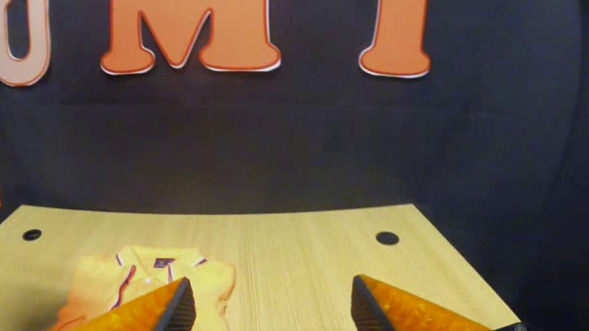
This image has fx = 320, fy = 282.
1. What's the camera's distance to the wooden table seen at (310,279)? Reply in plain English.
20.6 inches or so.
2. the depth at point (294,200)? Reply in plain English.
The depth is 28.7 inches.
3. How far away from the viewer does point (239,278) sit? Reply in plain English.
I'd estimate 20.2 inches.
4. Now determine: point (104,144) or point (456,225), which is farther from the camera? Reply in plain English.
The more distant is point (456,225).
5. Find the depth of point (216,168). Reply in plain English.
It's about 26.0 inches away.
